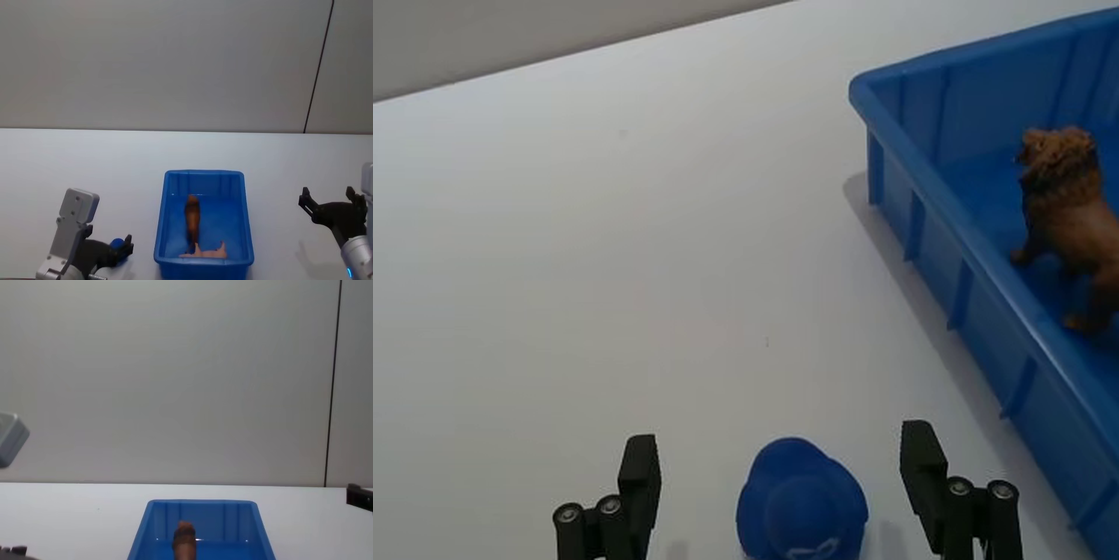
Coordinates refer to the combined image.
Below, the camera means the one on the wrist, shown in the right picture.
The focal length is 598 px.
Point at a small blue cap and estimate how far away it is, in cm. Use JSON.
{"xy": [802, 503], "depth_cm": 19.7}
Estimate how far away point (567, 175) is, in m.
0.378
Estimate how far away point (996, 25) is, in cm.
45.4
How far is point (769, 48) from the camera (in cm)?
46.3
